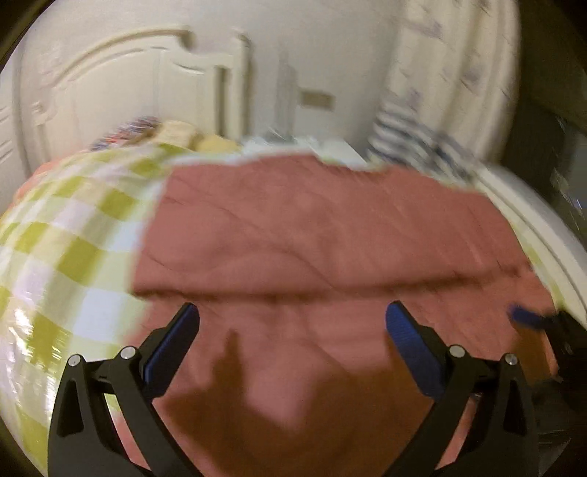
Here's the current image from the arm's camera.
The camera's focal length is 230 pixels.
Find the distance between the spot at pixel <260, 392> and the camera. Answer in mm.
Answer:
109
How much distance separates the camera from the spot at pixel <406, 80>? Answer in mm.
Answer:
659
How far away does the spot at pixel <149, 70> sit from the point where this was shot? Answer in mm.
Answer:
703
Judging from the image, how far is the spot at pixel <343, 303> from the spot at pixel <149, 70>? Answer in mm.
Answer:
1271
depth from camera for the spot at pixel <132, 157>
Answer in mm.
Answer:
321
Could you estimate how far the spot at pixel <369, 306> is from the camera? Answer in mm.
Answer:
161
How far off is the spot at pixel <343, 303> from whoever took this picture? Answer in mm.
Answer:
162
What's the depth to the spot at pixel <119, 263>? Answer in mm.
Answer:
191
